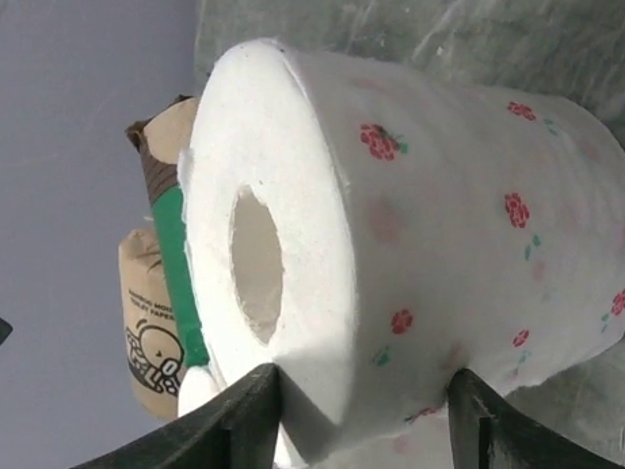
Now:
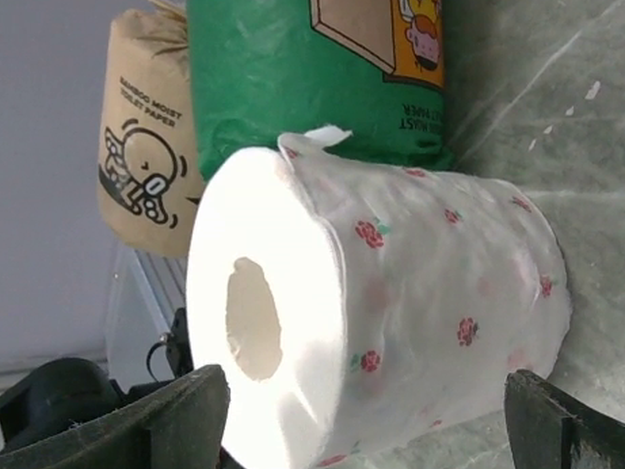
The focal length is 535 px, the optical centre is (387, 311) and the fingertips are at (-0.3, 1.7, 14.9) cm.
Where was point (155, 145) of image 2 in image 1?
[163, 336]
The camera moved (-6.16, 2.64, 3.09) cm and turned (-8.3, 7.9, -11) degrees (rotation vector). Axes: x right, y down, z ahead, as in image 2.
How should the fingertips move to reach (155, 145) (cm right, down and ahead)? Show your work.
In image 1: (163, 336)
Lens distortion: small
With the camera's turn undone = (163, 336) rotated by (8.3, -7.9, 11) degrees = (75, 203)
Disparity in x = 75 - 155 = -80 px
Pixels from centre = 75 - 387 = -312 px
Depth = (focal length · move right - pixels from centre · move ahead) / disparity = (535 · (-6.16) - (-312) · 3.09) / (-80) = (-3295.6 - (-964.08)) / (-80) = -2331.52 / (-80) = 29.1 cm
Right of the camera ≈ -12.8 cm
Down from the camera ≈ -9.2 cm
From the fingertips = (right, down, depth) - fingertips = (-12.8, -9.2, 29.1) - (-0.3, 1.7, 14.9) = (-12.5, -10.9, 14.2) cm
Between the fingers? no
